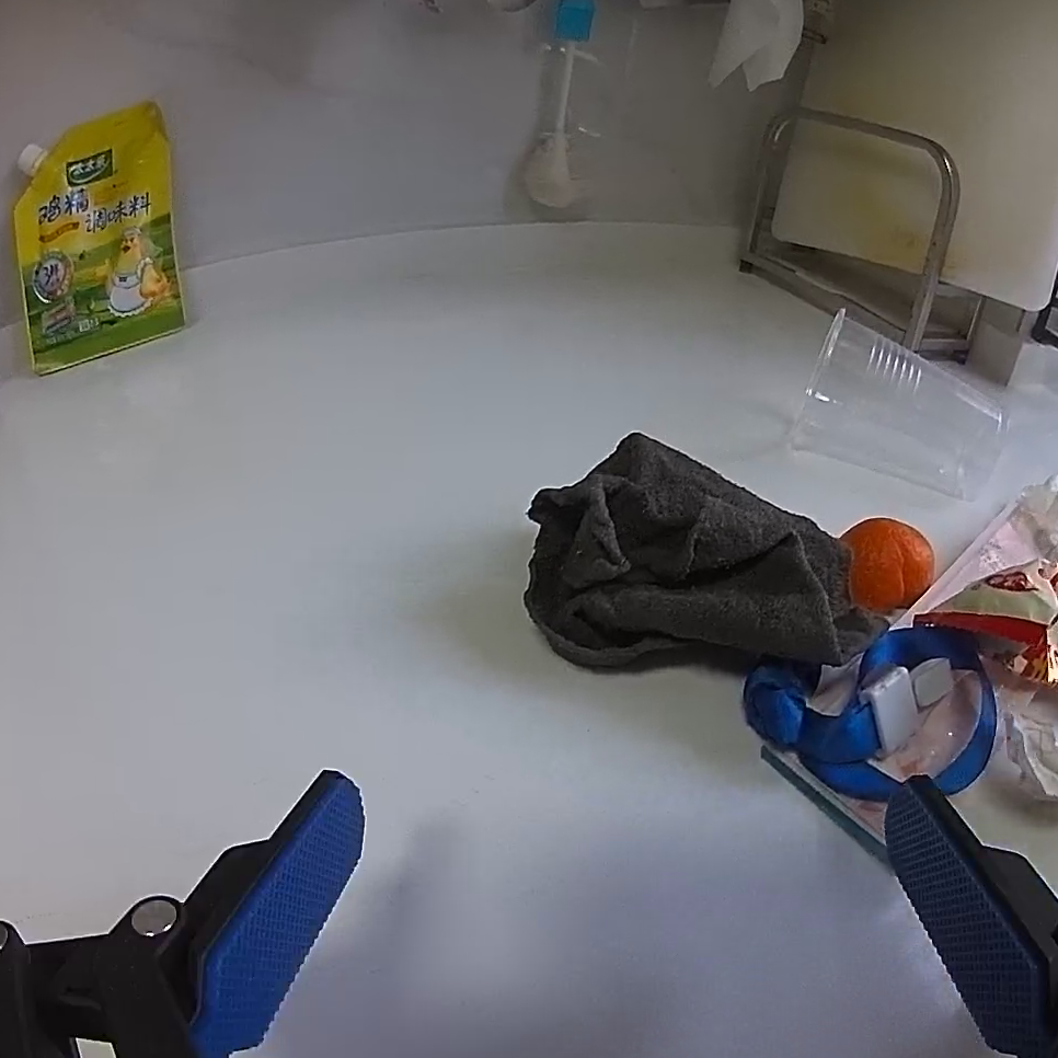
Operator: What's the actual width across the towel?
Robot: 0.062 m
Operator: Estimate the actual length of the towel.
Robot: 0.095 m
Operator: What depth does the camera see the towel at?
Robot: 0.181 m
